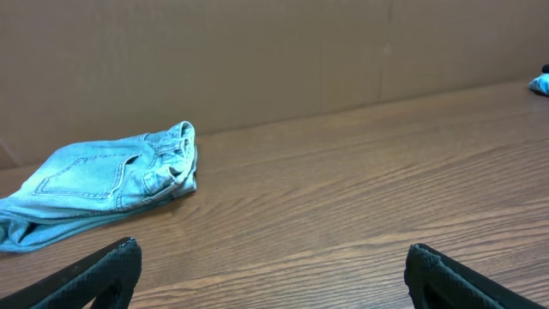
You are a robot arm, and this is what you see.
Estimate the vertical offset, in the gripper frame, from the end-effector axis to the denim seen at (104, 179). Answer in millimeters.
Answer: down 146
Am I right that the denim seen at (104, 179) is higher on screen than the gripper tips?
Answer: yes
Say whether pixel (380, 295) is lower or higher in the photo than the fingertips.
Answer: lower
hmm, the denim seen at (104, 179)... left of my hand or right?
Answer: left
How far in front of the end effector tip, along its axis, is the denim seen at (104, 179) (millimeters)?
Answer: 289
